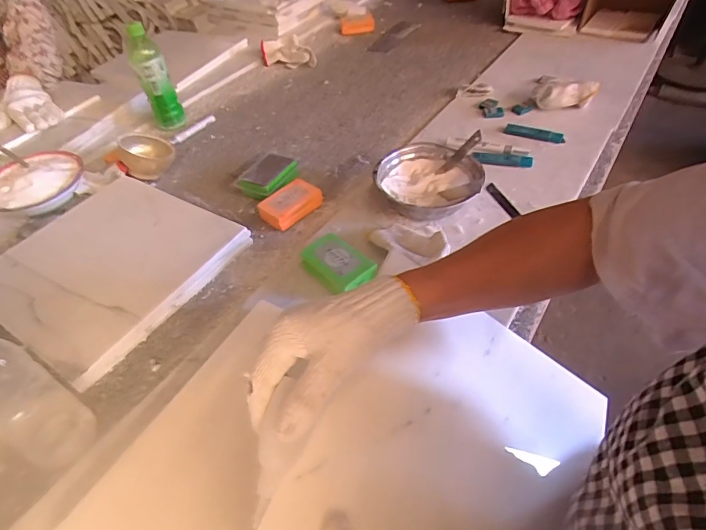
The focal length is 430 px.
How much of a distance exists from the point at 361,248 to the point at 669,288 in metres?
0.372

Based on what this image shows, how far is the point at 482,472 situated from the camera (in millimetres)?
392

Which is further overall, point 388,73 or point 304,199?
point 388,73

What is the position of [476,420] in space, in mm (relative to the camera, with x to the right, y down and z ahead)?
(116, 147, 411)

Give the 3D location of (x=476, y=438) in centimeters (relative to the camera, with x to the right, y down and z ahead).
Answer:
(11.4, 16.1, 40.3)

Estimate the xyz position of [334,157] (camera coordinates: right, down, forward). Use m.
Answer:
(-0.036, -0.203, 0.807)

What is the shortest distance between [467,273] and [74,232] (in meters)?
0.625

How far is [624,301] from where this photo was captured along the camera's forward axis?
1.163ft

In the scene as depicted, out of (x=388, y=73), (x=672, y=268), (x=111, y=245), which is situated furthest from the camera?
(x=388, y=73)

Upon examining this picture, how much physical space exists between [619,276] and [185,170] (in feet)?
2.391

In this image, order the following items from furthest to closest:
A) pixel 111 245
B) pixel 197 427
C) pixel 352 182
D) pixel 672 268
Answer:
pixel 352 182 > pixel 111 245 > pixel 197 427 > pixel 672 268

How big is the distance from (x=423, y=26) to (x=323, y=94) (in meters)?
0.471

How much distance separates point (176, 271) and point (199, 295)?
0.156ft

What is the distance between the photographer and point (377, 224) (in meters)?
0.668

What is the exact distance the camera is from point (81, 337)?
1.728 ft

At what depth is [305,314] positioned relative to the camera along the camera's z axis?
321mm

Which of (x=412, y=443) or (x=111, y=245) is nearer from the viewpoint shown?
(x=412, y=443)

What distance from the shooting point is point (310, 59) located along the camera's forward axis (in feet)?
3.554

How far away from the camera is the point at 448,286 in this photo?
343mm

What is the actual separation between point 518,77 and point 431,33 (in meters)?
0.341

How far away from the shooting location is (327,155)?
0.807 m

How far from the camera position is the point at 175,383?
1.617 feet

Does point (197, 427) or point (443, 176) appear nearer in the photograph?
point (197, 427)
